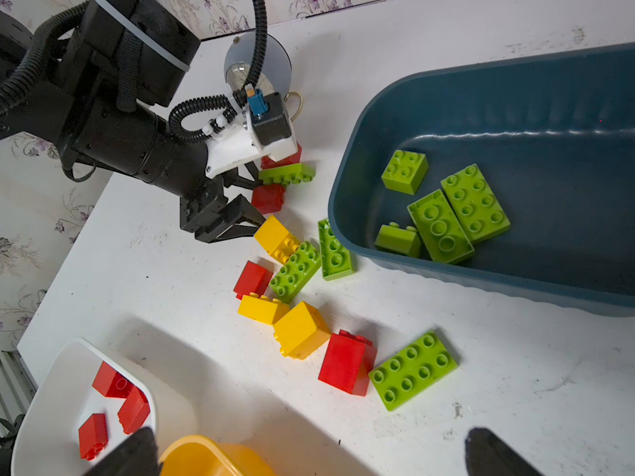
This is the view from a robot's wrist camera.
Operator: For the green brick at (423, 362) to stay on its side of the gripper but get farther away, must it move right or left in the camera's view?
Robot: right
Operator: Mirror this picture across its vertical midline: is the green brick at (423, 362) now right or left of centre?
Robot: left
